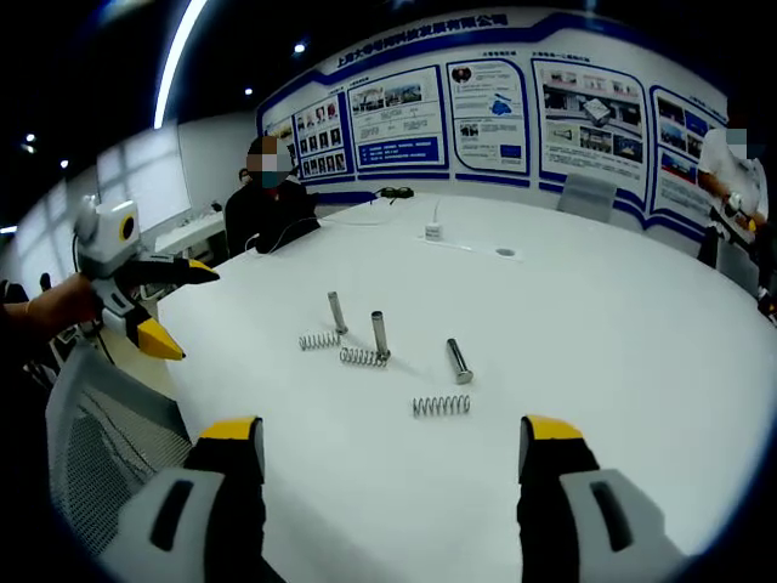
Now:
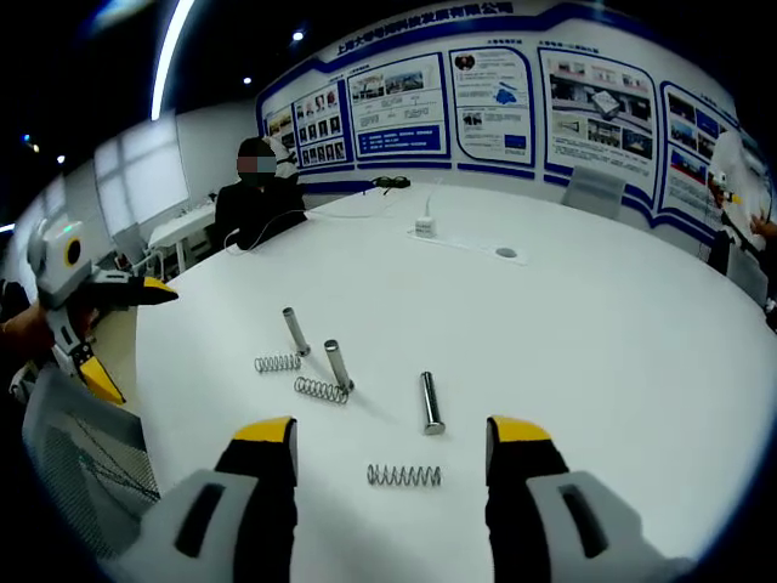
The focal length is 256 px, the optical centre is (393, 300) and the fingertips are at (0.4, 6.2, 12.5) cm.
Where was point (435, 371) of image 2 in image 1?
[458, 338]
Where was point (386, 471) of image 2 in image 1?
[427, 402]
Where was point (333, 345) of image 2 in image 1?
[378, 315]
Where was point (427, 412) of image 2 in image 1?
[457, 366]
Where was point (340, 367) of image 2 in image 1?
[381, 336]
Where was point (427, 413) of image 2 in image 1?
[457, 367]
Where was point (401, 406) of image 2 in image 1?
[433, 365]
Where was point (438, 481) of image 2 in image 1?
[468, 408]
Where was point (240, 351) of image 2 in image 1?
[281, 333]
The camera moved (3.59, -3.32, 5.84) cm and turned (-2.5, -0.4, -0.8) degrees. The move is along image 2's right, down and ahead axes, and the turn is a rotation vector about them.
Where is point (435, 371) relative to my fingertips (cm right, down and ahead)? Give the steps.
In image 1: (458, 338)
Lens distortion: small
Without the rotation = (458, 338) rotated by (2.5, 0.4, 0.8) degrees = (459, 328)
Parallax in y = 328 - 371 = -43 px
Pixels from centre = 328 - 300 = 28 px
Depth = (focal length × move down - pixels from centre × move ahead) / parallax = (256 × (-3.32) - 28 × 5.84) / (-43) = (-849.92 - 163.52) / (-43) = -1013.44 / (-43) = 23.6 cm
Right of the camera ≈ 4.0 cm
Down from the camera ≈ 6.8 cm
From the fingertips = (right, down, depth) - fingertips = (4.0, 6.8, 23.6) - (0.4, 6.2, 12.5) = (3.6, 0.6, 11.1) cm
Would closing now pinch that exact spot? no
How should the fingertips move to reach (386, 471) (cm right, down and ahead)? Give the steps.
In image 1: (427, 402)
Lens distortion: too large to triangulate
Depth by eye ≈ 15.8 cm
Right of the camera ≈ -0.5 cm
Down from the camera ≈ 12.7 cm
From the fingertips = (right, down, depth) - fingertips = (-0.5, 12.7, 15.8) - (0.4, 6.2, 12.5) = (-0.9, 6.5, 3.3) cm
Would closing now pinch that exact spot? no
